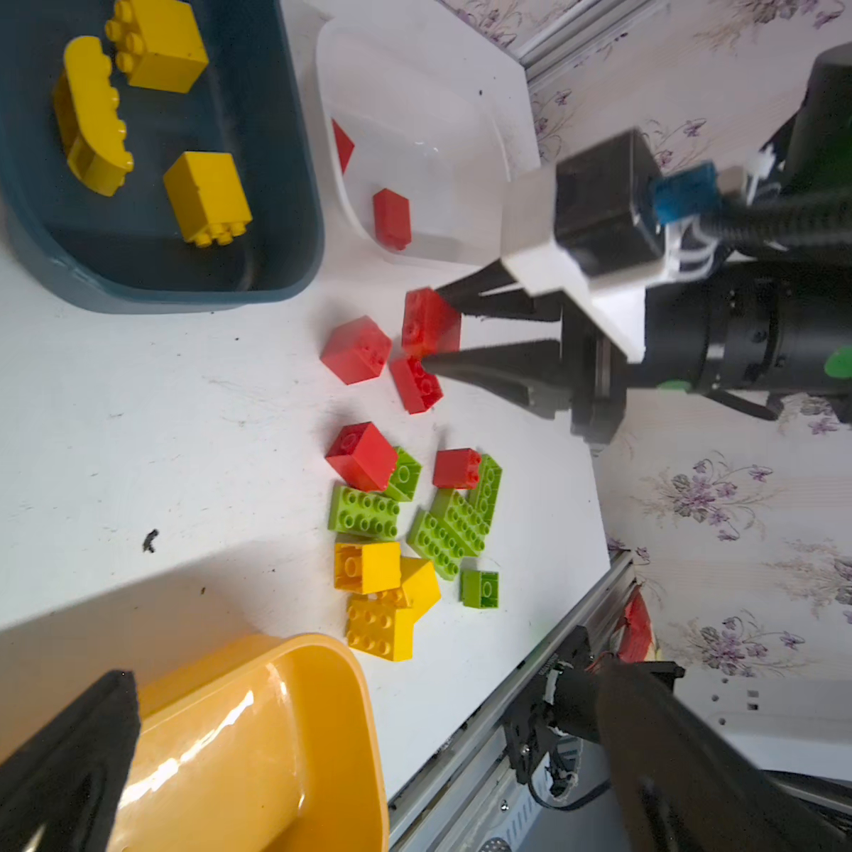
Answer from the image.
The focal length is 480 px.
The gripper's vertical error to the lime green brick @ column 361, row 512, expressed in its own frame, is 13.8 centimetres down.
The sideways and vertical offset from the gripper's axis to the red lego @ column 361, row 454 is 1.0 centimetres left and 8.9 centimetres down.
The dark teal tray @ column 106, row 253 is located 26.5 centimetres from the end effector's fingertips.
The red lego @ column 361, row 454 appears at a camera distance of 34.7 centimetres.
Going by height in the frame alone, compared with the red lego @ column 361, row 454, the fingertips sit lower.
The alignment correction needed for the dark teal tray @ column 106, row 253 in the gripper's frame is 15.0 centimetres left and 4.6 centimetres up.
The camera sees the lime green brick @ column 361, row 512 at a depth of 36.9 centimetres.
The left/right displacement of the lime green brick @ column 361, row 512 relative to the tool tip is 1.0 centimetres left.
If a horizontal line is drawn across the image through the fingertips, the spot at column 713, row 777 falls below it.
